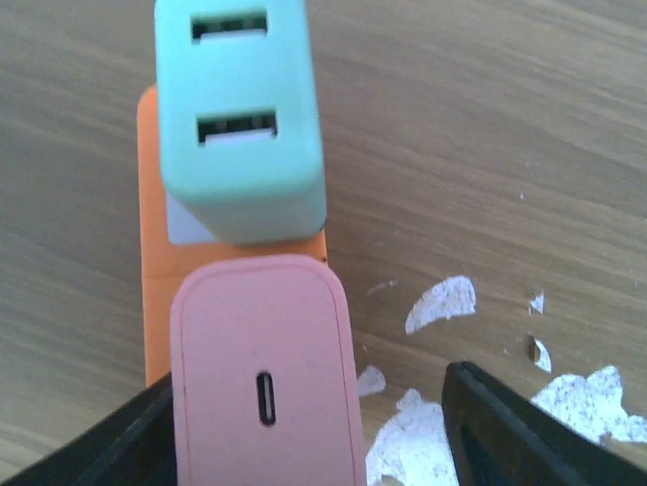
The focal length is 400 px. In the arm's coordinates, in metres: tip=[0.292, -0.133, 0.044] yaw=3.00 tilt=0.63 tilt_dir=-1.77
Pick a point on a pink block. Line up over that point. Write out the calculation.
Pink block: pixel (250, 316)
Spot straight below the gripper: (325, 389)
Error right in the image ≈ -0.013 m
Error up in the image ≈ 0.017 m
Image right, in the arm's axes = (cos(yaw), sin(yaw)) = (cos(3.00), sin(3.00)) = (-0.990, 0.141)
Image up, in the arm's axes = (-sin(yaw), cos(yaw)) = (-0.141, -0.990)
Move = error right * image right + error up * image up = -0.013 * (-0.990, 0.141) + 0.017 * (-0.141, -0.990) = (0.010, -0.019) m
Goal = tip + move = (0.292, -0.133) + (0.010, -0.019) = (0.302, -0.152) m
Distance to move = sqrt(0.010^2 + (-0.019)^2) = 0.021 m
Lined up already (within 0.02 m)? 0.021 >= 0.02, so no
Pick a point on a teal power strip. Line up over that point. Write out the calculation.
Teal power strip: pixel (241, 154)
Spot straight below the gripper: (325, 389)
Error right in the image ≈ -0.014 m
Error up in the image ≈ 0.041 m
Image right, in the arm's axes = (cos(yaw), sin(yaw)) = (cos(3.00), sin(3.00)) = (-0.990, 0.141)
Image up, in the arm's axes = (-sin(yaw), cos(yaw)) = (-0.141, -0.990)
Move = error right * image right + error up * image up = -0.014 * (-0.990, 0.141) + 0.041 * (-0.141, -0.990) = (0.008, -0.043) m
Goal = tip + move = (0.292, -0.133) + (0.008, -0.043) = (0.300, -0.176) m
Distance to move = sqrt(0.008^2 + (-0.043)^2) = 0.044 m
Lined up already (within 0.02 m)? 0.044 >= 0.02, so no
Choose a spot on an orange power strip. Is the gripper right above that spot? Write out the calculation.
Orange power strip: pixel (167, 262)
Spot straight below the gripper: (325, 389)
Error right in the image ≈ -0.041 m
Error up in the image ≈ 0.032 m
Image right, in the arm's axes = (cos(yaw), sin(yaw)) = (cos(3.00), sin(3.00)) = (-0.990, 0.141)
Image up, in the arm's axes = (-sin(yaw), cos(yaw)) = (-0.141, -0.990)
Move = error right * image right + error up * image up = -0.041 * (-0.990, 0.141) + 0.032 * (-0.141, -0.990) = (0.036, -0.037) m
Goal = tip + move = (0.292, -0.133) + (0.036, -0.037) = (0.328, -0.170) m
Distance to move = sqrt(0.036^2 + (-0.037)^2) = 0.052 m
Lined up (within 0.02 m)? 0.052 >= 0.02, so no
